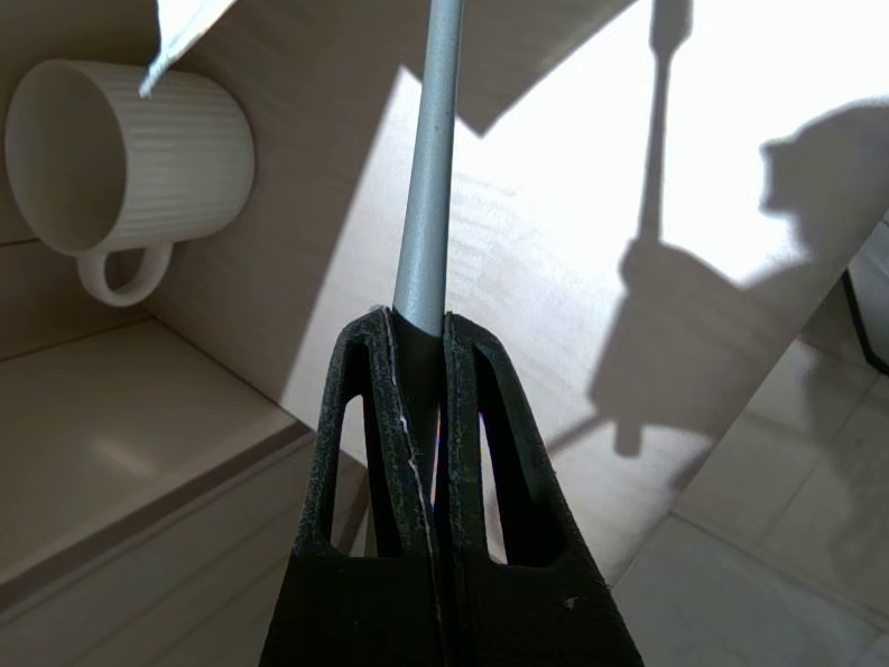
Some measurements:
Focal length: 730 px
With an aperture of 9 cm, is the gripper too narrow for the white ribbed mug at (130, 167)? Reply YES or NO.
YES
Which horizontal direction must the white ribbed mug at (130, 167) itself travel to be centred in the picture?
right
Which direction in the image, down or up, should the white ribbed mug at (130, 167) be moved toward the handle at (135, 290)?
down
